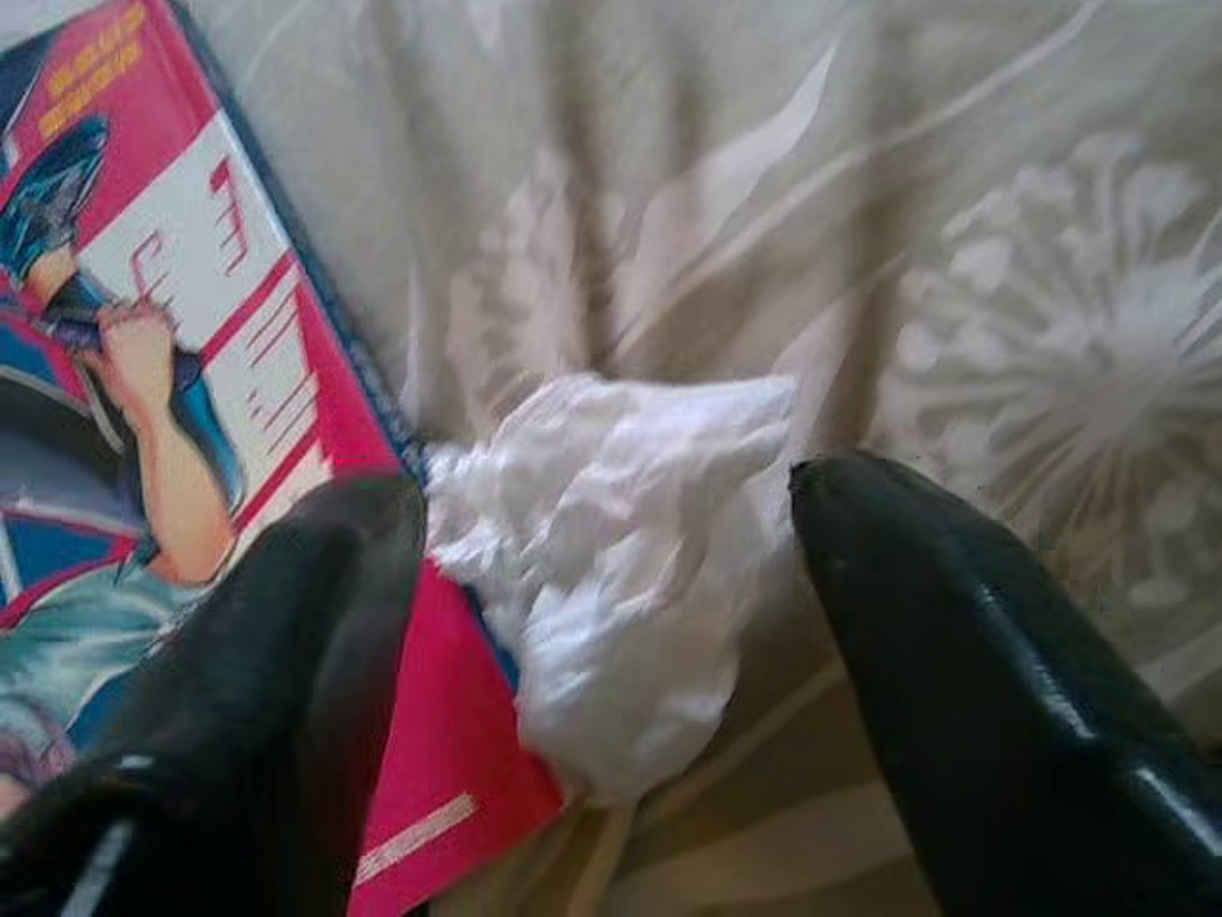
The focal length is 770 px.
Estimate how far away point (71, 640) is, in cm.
12.8
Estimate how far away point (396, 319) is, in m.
0.15
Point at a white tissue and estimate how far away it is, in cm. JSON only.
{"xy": [608, 530], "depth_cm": 10.3}
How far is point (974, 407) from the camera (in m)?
0.13
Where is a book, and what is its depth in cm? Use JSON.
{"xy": [188, 381], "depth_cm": 14.1}
